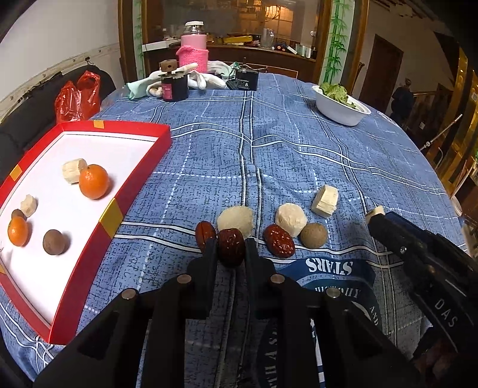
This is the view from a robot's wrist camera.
[request] Rejecting the object shown lower in the frame, which of the dark red date near (279, 243) or the pink label near (166, 87) would be chosen?
[1] the dark red date
[2] the pink label
[reply] [2]
[request] With scissors working up from the picture's bottom, which of the pink label near (166, 87) or the dark red date near (279, 243) do they reach first?
[1] the pink label
[2] the dark red date
[reply] [2]
[request] To focus on the pink label near (166, 87) instead of the dark red date near (279, 243), should a photographer set the lens farther or nearer?
[1] farther
[2] nearer
[reply] [1]
[request] Dragging the pink label near (166, 87) to the right in the image: away from the centre or toward the centre?
[1] away from the centre
[2] toward the centre
[reply] [2]
